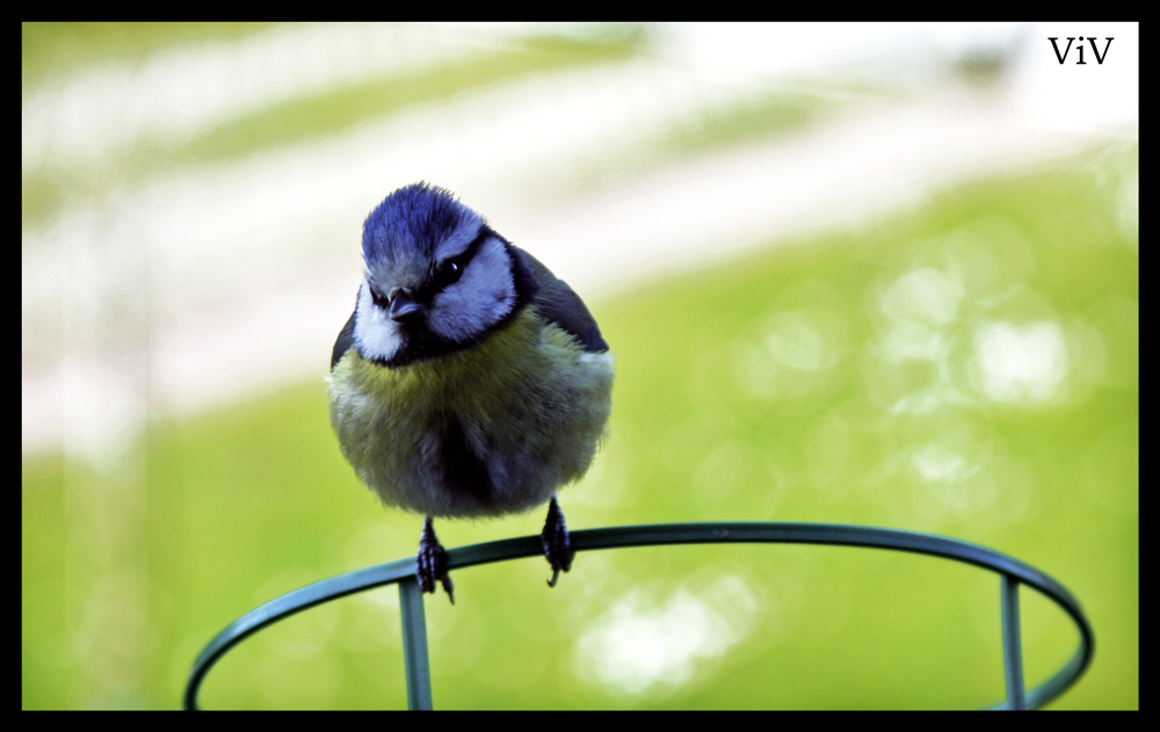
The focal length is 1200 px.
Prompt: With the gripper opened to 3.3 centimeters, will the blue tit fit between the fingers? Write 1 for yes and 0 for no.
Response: 0

